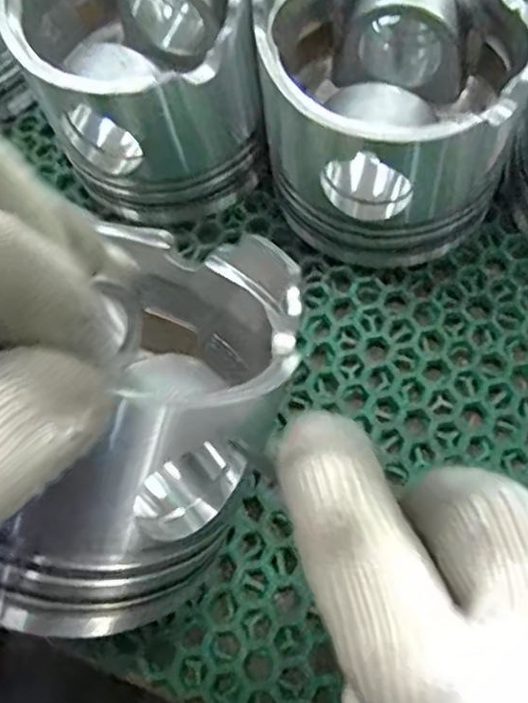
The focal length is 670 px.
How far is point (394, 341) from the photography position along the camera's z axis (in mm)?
253

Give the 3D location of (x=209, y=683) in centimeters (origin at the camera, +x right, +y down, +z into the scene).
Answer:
(-1.7, 10.4, 21.4)

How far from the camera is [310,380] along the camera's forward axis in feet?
0.823

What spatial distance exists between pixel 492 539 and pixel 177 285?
128mm

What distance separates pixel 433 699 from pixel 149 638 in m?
0.132

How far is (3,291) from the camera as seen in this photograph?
118 mm

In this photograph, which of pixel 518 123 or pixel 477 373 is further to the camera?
pixel 477 373

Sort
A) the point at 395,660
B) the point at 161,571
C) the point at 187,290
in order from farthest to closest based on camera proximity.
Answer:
the point at 187,290
the point at 161,571
the point at 395,660

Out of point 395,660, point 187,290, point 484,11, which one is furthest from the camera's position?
point 484,11

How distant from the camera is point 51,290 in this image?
0.123 m

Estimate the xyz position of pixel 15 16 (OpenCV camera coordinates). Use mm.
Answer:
(-86, -115, 230)

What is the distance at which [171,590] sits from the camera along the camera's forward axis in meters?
0.179

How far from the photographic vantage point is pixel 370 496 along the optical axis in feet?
0.444

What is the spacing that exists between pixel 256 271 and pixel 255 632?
11.7 cm

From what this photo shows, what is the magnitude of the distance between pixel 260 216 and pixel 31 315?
6.70 inches

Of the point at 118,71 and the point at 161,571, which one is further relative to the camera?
the point at 118,71

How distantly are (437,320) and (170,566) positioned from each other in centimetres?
13.9

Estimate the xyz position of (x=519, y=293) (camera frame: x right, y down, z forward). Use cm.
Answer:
(9.9, -2.2, 25.5)

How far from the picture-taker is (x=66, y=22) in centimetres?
27.0

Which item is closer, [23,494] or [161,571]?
[23,494]

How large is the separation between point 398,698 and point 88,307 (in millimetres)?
90

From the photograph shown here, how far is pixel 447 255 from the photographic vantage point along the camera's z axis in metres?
0.264

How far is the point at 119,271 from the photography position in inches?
8.24
